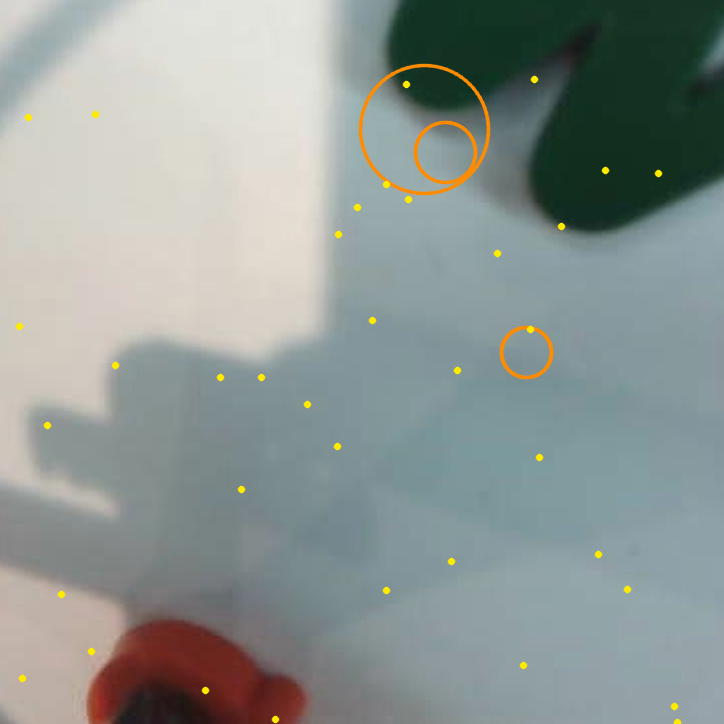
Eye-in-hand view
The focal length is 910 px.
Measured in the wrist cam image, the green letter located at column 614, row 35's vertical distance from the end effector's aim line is 6.9 centimeters up.
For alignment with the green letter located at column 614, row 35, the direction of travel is right.
